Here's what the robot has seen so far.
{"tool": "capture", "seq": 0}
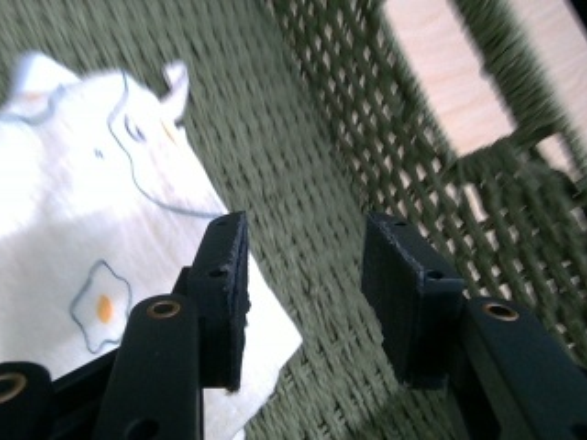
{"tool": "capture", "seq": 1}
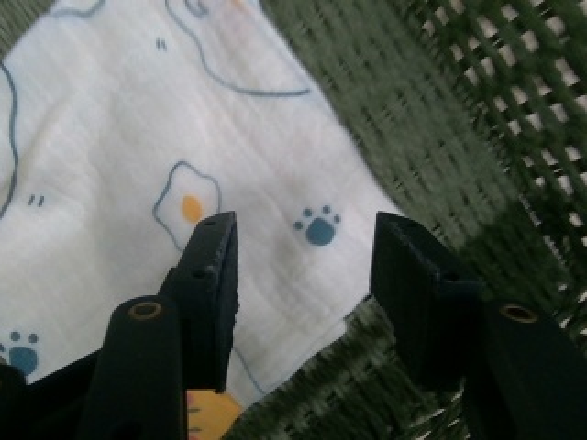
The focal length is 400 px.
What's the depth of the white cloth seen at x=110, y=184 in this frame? 13.8 cm
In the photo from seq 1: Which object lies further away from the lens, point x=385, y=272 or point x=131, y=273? point x=131, y=273
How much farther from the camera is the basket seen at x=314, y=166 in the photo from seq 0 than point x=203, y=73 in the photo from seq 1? 9.0 cm
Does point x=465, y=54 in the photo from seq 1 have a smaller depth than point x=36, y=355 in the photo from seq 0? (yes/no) no
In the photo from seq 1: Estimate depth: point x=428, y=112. 17.9 cm
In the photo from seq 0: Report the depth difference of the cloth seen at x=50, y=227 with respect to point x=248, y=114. -7.8 cm
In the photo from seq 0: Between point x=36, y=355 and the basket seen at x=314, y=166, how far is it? 16.3 cm
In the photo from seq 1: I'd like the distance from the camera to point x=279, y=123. 14.8 cm
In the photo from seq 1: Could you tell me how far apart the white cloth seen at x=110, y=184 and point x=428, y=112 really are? 13.5 cm
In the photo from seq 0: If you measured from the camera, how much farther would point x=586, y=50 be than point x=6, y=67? 36.1 cm
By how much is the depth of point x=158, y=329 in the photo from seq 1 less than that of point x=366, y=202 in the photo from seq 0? 17.7 cm
